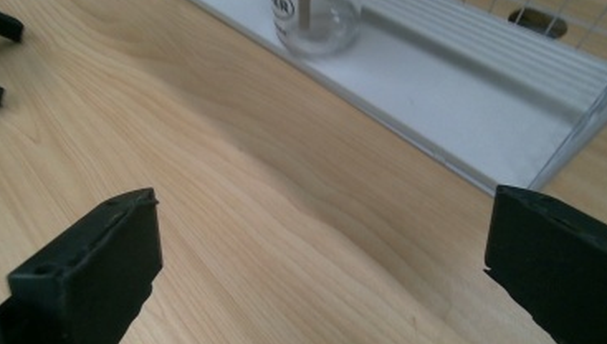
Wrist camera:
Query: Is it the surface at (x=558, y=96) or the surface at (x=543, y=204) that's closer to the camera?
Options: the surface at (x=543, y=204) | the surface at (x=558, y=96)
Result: the surface at (x=543, y=204)
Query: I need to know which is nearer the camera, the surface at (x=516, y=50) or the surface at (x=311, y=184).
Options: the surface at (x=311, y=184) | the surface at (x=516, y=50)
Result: the surface at (x=311, y=184)
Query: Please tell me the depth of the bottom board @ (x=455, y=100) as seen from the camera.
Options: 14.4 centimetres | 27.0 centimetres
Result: 27.0 centimetres
